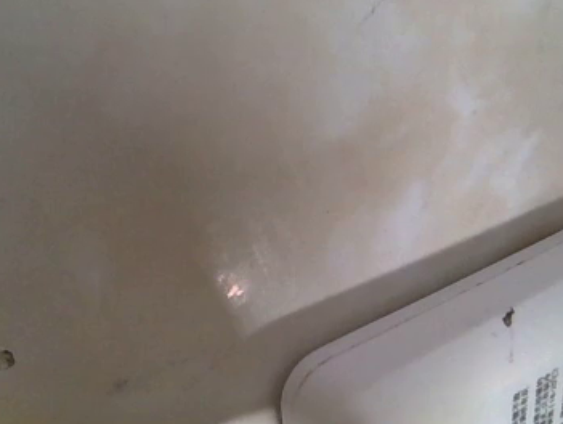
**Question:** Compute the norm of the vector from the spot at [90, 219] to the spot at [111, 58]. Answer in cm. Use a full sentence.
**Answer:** A string stretched from the spot at [90, 219] to the spot at [111, 58] would measure 2.0 cm.

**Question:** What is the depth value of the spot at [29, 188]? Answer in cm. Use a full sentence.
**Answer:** The depth at the spot at [29, 188] is 7.2 cm.

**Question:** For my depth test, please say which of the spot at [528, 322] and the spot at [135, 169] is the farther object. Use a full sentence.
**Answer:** In this photo, of the spot at [528, 322] and the spot at [135, 169], the more distant one is the spot at [528, 322].

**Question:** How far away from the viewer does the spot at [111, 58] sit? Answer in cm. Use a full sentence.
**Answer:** From the look of it, the spot at [111, 58] is 7.4 cm from the camera.

